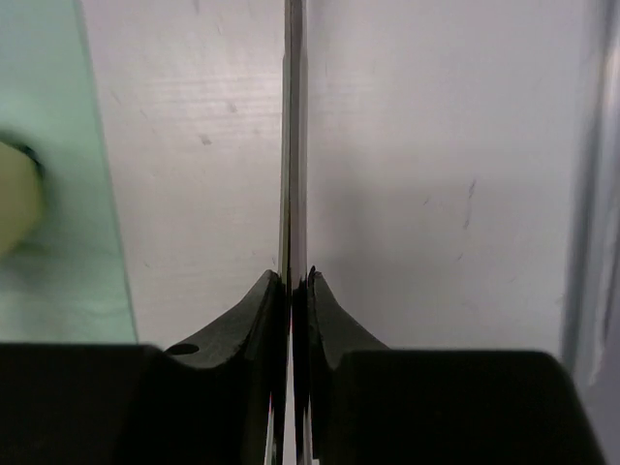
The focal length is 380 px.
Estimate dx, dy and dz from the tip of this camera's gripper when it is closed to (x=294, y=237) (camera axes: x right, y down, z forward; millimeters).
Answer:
(-3, -17, 61)

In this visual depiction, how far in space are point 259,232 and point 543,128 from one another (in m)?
0.159

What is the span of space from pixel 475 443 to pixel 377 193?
18.0 cm

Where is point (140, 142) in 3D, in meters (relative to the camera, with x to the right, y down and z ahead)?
(-0.090, -0.051, 0.201)

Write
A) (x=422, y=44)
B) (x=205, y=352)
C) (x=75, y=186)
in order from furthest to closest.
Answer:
(x=75, y=186) > (x=422, y=44) > (x=205, y=352)

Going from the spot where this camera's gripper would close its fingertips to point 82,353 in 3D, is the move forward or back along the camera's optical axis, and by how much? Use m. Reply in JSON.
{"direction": "back", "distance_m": 0.115}

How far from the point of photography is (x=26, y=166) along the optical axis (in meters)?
0.197

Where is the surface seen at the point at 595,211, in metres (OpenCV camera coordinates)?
(0.154, -0.014, 0.202)

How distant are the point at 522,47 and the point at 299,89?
0.369 feet

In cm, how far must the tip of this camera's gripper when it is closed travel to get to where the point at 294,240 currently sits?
6.3

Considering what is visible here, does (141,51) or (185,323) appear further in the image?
(185,323)

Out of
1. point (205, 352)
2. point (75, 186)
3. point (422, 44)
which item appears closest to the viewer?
point (205, 352)

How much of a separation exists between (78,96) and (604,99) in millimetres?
271

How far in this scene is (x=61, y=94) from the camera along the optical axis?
197 millimetres

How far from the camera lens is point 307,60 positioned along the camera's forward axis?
19.0cm

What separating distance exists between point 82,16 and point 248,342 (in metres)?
0.199

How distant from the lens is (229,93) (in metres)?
0.195

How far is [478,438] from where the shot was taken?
30mm

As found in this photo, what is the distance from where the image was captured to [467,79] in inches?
7.48

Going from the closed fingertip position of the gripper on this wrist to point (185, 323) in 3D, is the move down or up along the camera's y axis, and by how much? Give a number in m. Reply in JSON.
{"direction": "down", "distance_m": 0.034}

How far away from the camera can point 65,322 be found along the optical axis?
0.226 m

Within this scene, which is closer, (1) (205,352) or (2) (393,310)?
(1) (205,352)

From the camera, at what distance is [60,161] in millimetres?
205

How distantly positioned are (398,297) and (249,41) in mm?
158

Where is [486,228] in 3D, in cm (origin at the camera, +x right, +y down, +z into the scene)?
(9.6, -0.6, 20.6)

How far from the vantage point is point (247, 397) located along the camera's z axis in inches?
2.80

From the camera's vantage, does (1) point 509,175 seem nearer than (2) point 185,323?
Yes
